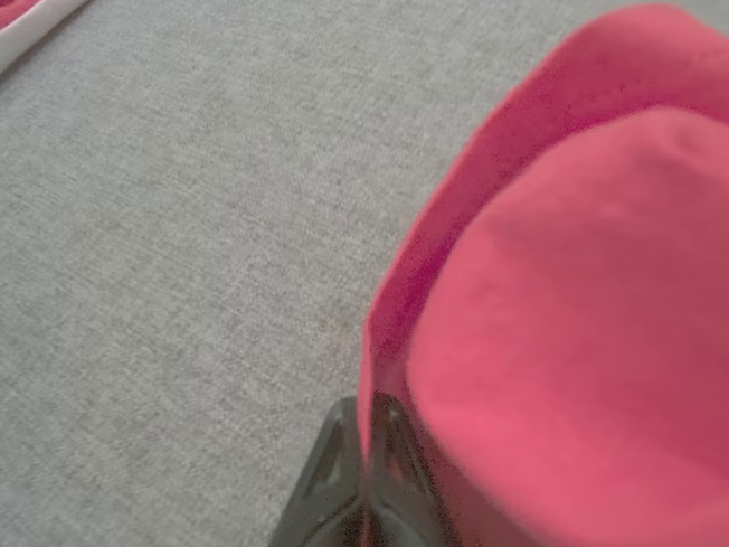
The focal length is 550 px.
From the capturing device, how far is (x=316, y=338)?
0.105 metres

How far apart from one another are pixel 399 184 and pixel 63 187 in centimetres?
8.9

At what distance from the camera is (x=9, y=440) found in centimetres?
10.5

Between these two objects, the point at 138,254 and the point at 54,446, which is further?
the point at 138,254

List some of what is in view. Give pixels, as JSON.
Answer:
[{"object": "fabric", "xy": [649, 314]}]

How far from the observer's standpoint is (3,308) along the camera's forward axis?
4.96 inches

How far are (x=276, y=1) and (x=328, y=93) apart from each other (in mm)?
56

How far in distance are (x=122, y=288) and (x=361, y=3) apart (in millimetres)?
112

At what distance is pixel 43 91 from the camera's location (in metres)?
0.179

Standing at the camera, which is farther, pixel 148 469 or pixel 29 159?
pixel 29 159

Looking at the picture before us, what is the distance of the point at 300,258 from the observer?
0.386 ft

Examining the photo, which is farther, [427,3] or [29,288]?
[427,3]

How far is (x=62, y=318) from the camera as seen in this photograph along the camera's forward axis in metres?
0.121

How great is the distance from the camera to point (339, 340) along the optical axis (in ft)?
0.340

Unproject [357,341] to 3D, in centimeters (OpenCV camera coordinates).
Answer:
(-0.1, 1.3, 10.3)

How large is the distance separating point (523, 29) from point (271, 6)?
7.9 cm

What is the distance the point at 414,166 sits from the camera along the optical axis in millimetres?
129

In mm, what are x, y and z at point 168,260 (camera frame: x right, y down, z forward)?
(-44, -3, 125)
